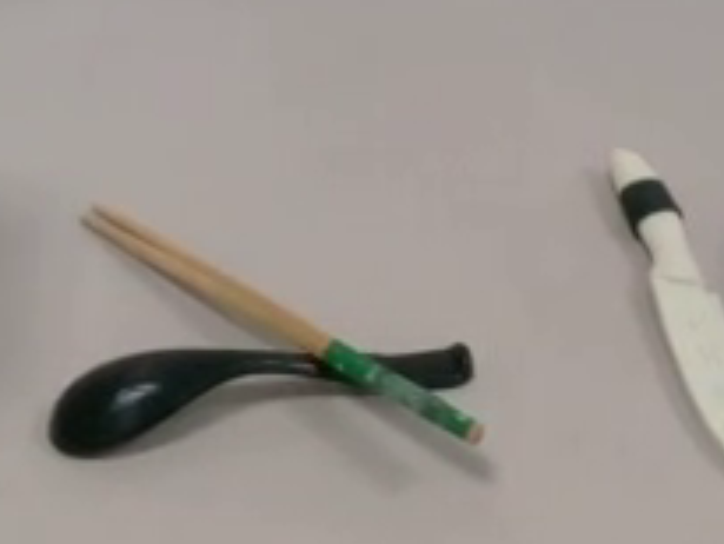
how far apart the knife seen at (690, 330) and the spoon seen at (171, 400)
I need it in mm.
211 millimeters

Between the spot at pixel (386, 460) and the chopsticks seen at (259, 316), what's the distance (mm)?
85 millimeters

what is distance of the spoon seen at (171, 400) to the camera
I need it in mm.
425 millimeters

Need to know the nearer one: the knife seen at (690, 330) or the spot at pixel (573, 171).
The knife seen at (690, 330)

